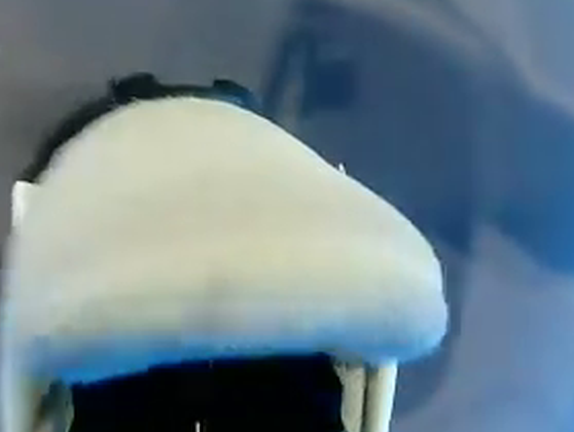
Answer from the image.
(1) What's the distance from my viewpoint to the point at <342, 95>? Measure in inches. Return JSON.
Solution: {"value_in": 6.5}
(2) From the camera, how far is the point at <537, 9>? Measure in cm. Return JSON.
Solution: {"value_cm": 22.5}
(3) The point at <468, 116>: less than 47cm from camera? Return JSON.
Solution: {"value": true}
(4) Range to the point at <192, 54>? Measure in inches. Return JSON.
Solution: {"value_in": 5.5}
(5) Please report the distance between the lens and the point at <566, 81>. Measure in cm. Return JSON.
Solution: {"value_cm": 23.9}
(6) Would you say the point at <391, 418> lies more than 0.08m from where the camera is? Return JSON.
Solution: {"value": true}
